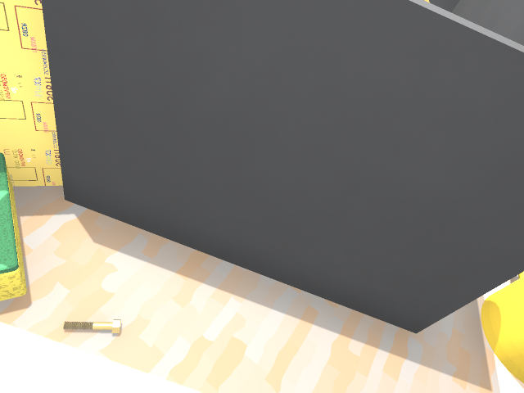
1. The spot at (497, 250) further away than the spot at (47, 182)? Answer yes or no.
No.
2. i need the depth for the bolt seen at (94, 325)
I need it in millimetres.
That's 245 millimetres.
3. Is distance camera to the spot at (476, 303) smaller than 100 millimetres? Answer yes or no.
No.
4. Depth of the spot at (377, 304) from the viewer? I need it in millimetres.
304 millimetres, roughly.
